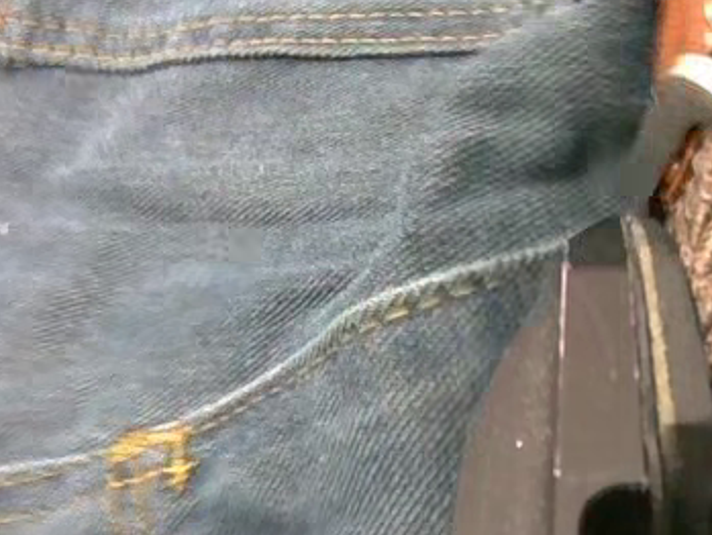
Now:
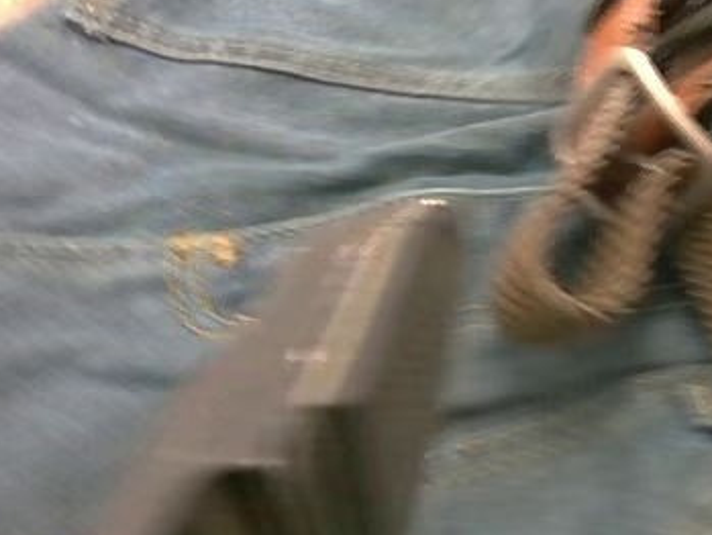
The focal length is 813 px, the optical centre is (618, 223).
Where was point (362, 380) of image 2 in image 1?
on the gripper
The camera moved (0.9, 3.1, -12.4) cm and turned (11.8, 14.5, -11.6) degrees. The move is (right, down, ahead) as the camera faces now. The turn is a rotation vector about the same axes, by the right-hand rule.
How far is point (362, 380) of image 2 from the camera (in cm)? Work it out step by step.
In image 1: it moves with the camera, so can't triangulate
Depth by eye ≈ 6.4 cm
